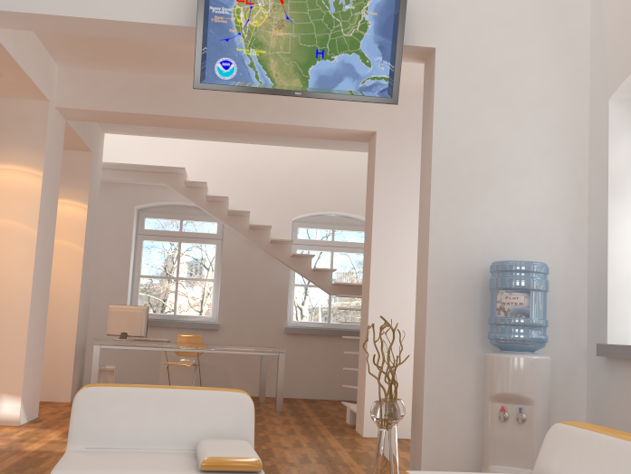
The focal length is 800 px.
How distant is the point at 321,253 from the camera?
45.8ft

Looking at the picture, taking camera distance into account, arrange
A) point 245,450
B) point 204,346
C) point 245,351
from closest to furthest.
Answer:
point 245,450
point 204,346
point 245,351

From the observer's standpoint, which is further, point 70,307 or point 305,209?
point 305,209

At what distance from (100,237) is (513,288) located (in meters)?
7.83

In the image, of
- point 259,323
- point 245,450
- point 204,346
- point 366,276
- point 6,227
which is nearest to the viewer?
point 245,450

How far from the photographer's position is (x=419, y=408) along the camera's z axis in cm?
543

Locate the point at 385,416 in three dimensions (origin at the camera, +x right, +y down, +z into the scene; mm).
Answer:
(456, 1171, 5258)

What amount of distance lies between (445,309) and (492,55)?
1.82 meters

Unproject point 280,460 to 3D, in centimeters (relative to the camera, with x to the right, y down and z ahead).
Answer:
(-27, 168, 607)

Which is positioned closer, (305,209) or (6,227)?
(6,227)

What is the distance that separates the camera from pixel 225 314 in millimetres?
11601

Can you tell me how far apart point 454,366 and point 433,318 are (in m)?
0.35

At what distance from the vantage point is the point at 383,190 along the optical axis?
7.97 meters

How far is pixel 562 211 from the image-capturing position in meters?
5.56

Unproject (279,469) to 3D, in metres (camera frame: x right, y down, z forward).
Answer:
(-0.26, 1.64, 5.68)

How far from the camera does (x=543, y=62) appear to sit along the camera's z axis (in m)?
5.67

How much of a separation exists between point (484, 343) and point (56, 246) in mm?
5985

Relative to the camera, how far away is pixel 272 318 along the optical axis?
11.7 meters

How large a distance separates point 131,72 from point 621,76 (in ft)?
15.2

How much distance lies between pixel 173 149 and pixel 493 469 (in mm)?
8007

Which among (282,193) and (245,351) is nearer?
(245,351)

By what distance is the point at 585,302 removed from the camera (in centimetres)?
551

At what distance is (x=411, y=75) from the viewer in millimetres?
7492
